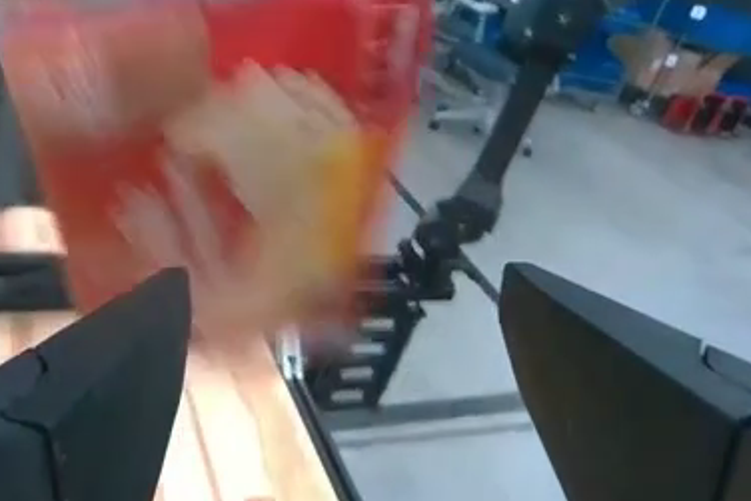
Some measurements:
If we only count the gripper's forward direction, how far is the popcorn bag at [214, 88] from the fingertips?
Around 5.4 cm.

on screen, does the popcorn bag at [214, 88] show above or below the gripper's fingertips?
Above.

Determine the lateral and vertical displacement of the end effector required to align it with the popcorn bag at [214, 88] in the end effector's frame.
Left: 2.9 cm and up: 2.3 cm.

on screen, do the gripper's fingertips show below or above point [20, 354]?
Above.

